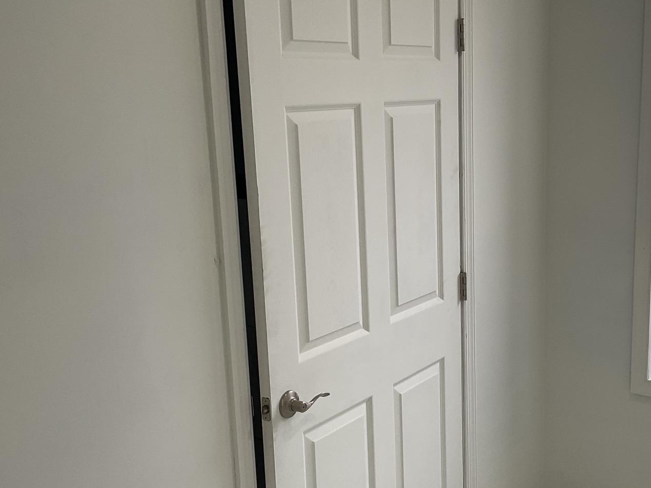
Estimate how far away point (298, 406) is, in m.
2.08
